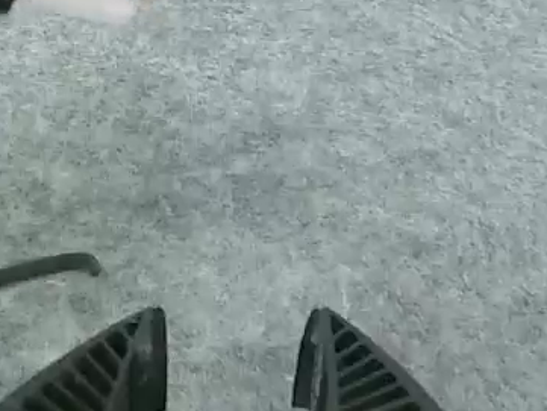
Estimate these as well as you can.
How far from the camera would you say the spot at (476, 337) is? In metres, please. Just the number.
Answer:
0.231
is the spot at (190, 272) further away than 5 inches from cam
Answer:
yes
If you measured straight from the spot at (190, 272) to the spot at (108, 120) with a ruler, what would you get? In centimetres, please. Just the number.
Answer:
7.1
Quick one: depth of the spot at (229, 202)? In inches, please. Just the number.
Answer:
9.6
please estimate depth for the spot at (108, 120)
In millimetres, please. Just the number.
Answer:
255
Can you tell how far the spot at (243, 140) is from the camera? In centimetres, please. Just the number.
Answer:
26.0
